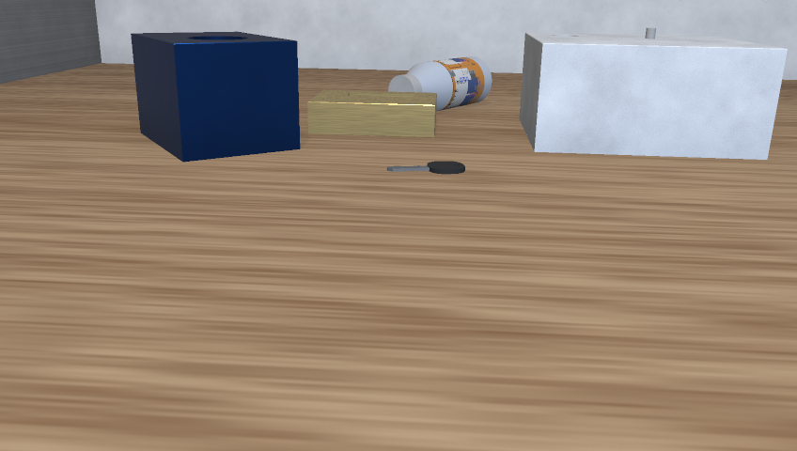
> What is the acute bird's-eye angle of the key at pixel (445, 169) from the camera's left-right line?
Roughly 9°
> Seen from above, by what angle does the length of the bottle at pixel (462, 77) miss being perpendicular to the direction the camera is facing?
Roughly 53°
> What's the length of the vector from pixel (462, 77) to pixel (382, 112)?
Roughly 151 mm
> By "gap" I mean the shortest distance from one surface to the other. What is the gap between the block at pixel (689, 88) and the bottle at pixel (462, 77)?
Roughly 62 mm
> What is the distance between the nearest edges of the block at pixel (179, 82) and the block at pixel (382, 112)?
Roughly 31 mm
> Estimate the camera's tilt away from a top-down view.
Roughly 72°
